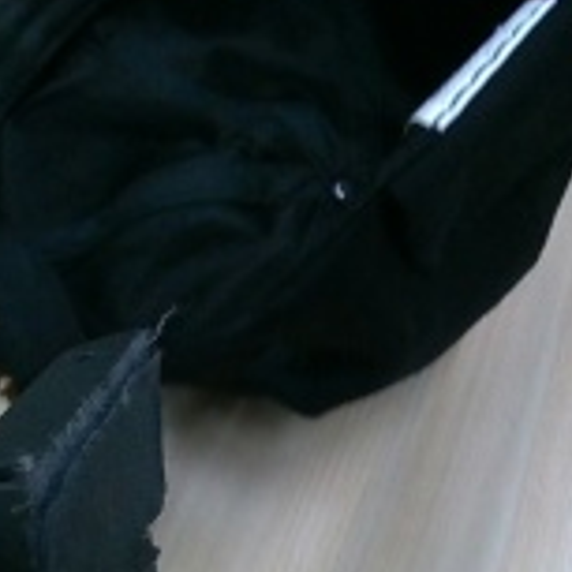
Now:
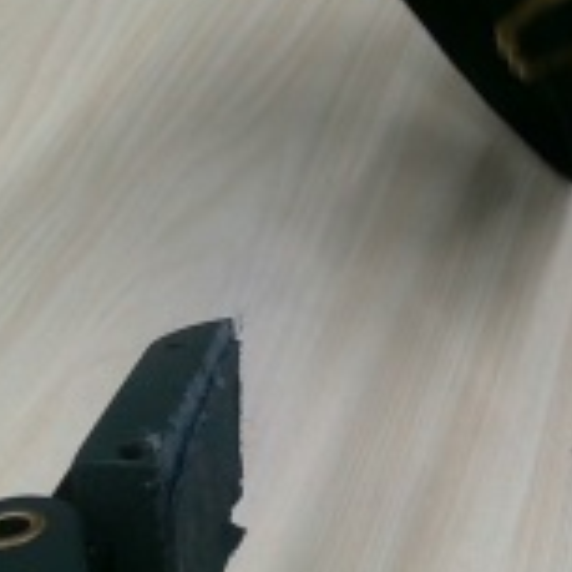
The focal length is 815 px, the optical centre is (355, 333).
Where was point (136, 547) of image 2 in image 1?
on the gripper
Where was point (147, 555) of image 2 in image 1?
on the gripper
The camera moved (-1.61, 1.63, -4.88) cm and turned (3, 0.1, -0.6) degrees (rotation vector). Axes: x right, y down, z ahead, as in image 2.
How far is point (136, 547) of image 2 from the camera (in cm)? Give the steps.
Match in image 1: it moves with the camera, so can't triangulate
Estimated depth: about 7.3 cm
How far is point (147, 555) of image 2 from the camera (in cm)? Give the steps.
Match in image 1: it moves with the camera, so can't triangulate
Estimated depth: about 7.3 cm
